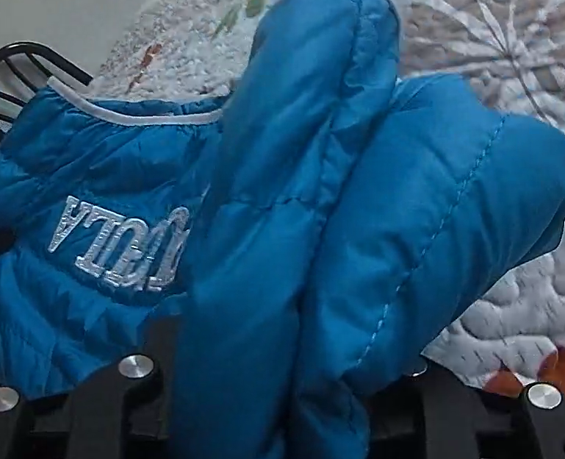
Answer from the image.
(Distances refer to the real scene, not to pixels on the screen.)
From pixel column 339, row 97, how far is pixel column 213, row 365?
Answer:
55mm or so.
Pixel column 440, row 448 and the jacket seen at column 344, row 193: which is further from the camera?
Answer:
That's the jacket seen at column 344, row 193.
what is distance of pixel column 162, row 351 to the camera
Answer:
Maybe 89mm.
